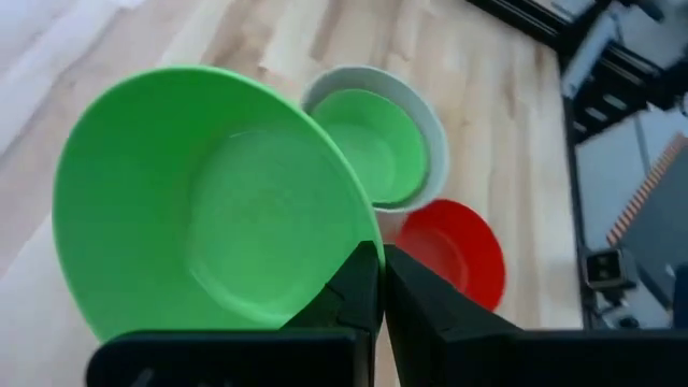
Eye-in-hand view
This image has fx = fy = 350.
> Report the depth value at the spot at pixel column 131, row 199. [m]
Maybe 0.14 meters.
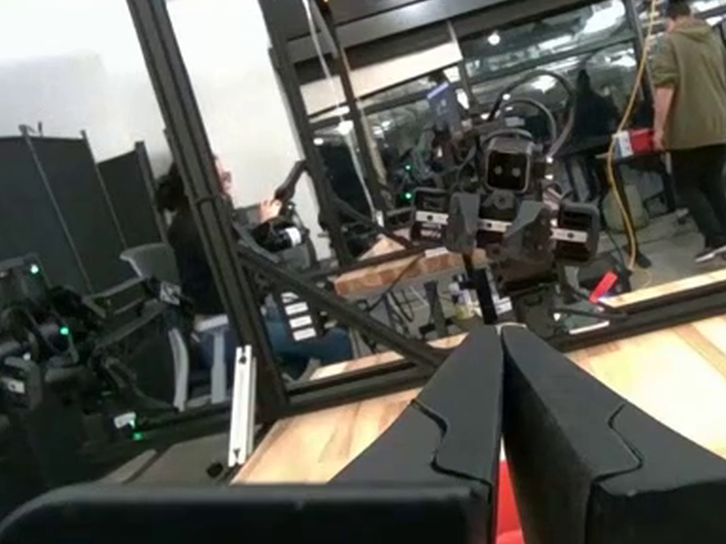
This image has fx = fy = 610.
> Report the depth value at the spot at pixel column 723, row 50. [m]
Maybe 3.11 meters.
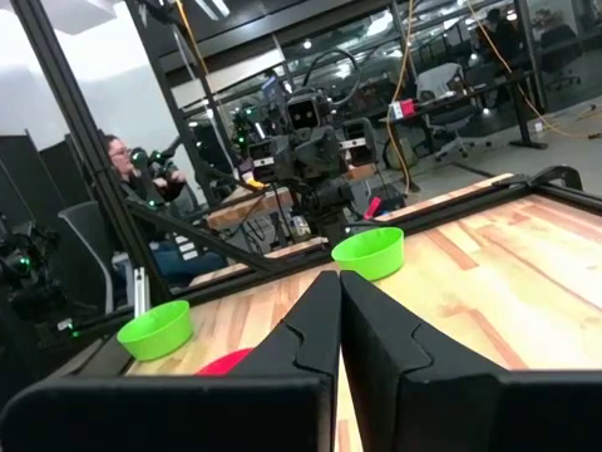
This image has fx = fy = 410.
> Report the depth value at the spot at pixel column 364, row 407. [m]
Maybe 0.08 meters.
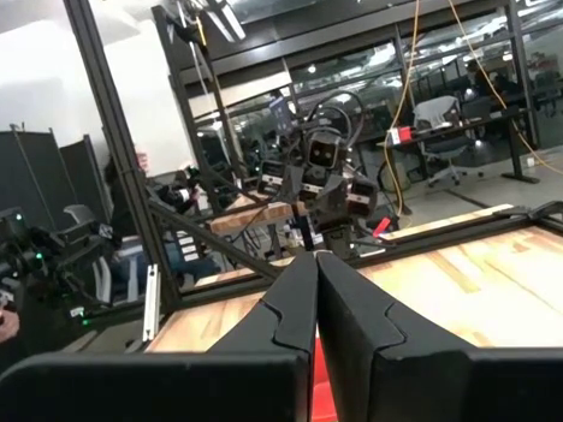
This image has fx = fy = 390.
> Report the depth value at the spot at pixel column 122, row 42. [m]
Maybe 3.46 meters.
